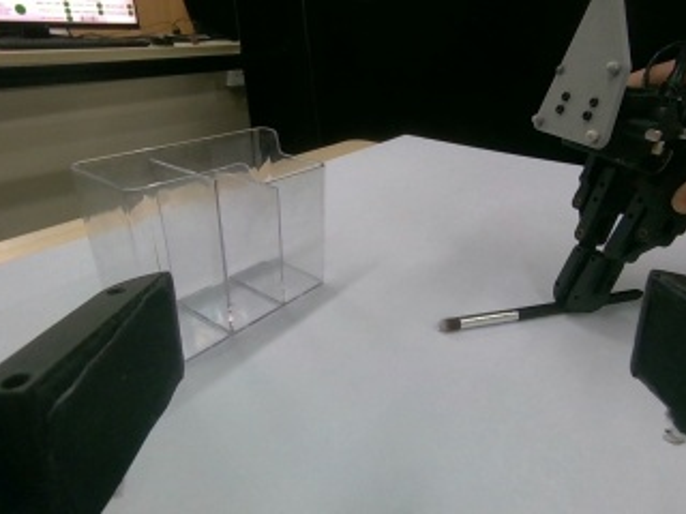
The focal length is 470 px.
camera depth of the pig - No pig in this image.
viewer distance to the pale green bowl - No pale green bowl visible.
